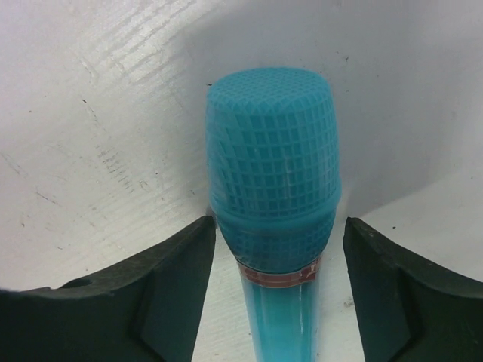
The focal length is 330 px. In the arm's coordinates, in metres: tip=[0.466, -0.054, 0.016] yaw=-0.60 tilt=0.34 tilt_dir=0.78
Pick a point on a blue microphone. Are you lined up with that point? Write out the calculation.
Blue microphone: at (270, 120)
Where the gripper would land: (278, 220)
Gap right in the image ≈ -0.004 m
Gap up in the image ≈ 0.063 m
Image right, in the arm's axes = (cos(yaw), sin(yaw)) = (cos(-0.60), sin(-0.60)) = (0.825, -0.565)
Image up, in the arm's axes = (-sin(yaw), cos(yaw)) = (0.565, 0.825)
Move = gap right × image right + gap up × image up = -0.004 × (0.825, -0.565) + 0.063 × (0.565, 0.825) = (0.032, 0.054) m
Goal = tip + move = (0.466, -0.054) + (0.032, 0.054) = (0.498, 0.000) m
Distance to move = √(0.032² + 0.054²) = 0.063 m
Lined up (within 0.02 m)? 0.063 ≥ 0.02, so no
